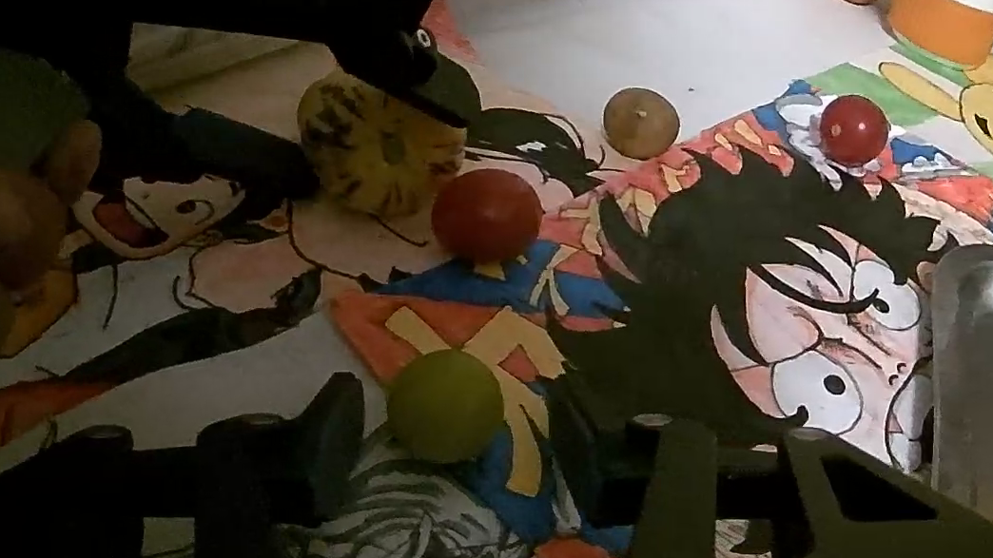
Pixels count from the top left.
Q: Counting the small red fruit at (853, 128) and the small brown fruit at (641, 124), how many lie further right in the image than the small brown fruit at (641, 124): one or none?
A: One
Q: To bring the small red fruit at (853, 128) horizontally closer to the small brown fruit at (641, 124), is moving it leftward in the image the wrong way?
A: No
